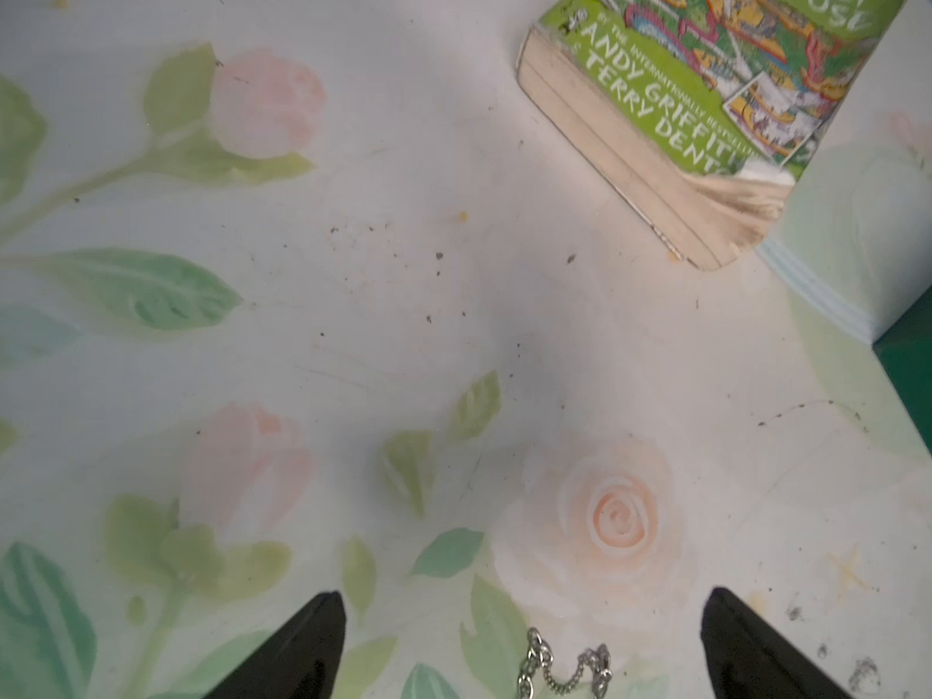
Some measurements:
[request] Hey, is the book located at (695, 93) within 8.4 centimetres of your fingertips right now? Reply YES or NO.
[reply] NO
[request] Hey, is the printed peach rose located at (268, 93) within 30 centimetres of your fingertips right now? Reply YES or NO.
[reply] YES
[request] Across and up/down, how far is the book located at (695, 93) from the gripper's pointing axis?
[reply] right by 7.7 centimetres, up by 11.4 centimetres
